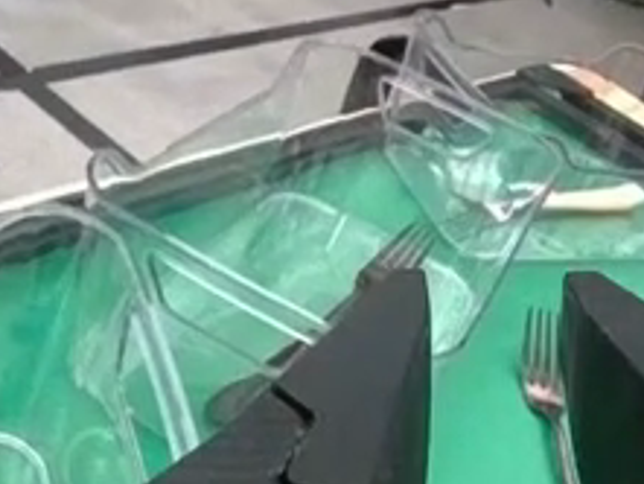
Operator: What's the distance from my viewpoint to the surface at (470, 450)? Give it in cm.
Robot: About 47.0 centimetres.
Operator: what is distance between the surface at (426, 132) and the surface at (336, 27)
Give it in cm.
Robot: About 231.7 centimetres.
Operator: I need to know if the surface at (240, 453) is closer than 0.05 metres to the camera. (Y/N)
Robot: N.
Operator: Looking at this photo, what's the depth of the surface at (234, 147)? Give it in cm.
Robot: About 58.9 centimetres.
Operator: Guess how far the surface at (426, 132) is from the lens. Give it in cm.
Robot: About 70.9 centimetres.
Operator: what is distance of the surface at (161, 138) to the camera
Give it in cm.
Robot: About 217.3 centimetres.
